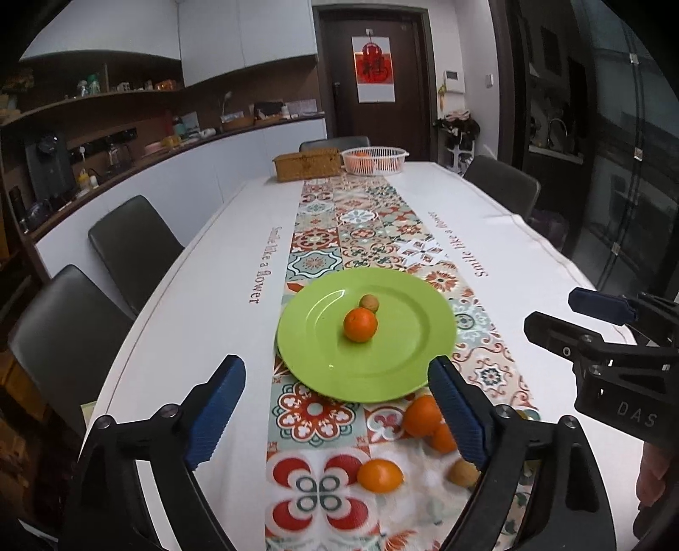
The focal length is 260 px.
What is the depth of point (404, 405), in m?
0.239
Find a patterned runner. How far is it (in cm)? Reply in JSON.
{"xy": [352, 221], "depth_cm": 58.6}
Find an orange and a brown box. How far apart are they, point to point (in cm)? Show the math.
Orange: at (359, 322), depth ≈ 29.3 cm
Brown box: at (317, 163), depth ≈ 90.2 cm
Offset in the image plane ≈ 51.7 cm
Depth offset = 90.2 - 29.3 = 60.9 cm
Total distance = √(offset in the image plane² + depth offset²) = √(51.7² + 60.9²) = 79.9 cm
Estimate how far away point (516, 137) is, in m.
1.321
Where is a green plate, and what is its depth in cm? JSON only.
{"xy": [385, 368], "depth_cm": 27.2}
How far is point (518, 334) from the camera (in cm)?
28.4
